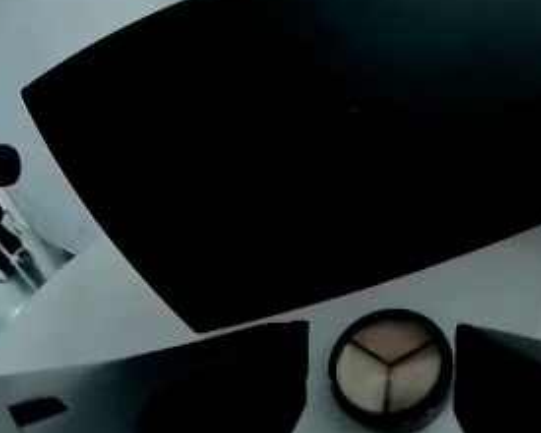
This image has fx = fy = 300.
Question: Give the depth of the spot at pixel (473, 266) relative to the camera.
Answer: Roughly 5 inches.

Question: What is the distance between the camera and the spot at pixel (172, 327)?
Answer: Its depth is about 8 inches.

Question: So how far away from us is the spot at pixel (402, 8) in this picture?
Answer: The camera is 3 inches from the spot at pixel (402, 8).

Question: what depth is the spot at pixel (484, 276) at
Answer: The camera is 5 inches from the spot at pixel (484, 276).

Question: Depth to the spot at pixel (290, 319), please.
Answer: 6 inches or so.

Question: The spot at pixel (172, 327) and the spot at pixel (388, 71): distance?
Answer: Around 7 inches, point to point.

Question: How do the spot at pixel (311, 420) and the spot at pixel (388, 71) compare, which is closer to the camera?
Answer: That's the spot at pixel (388, 71).

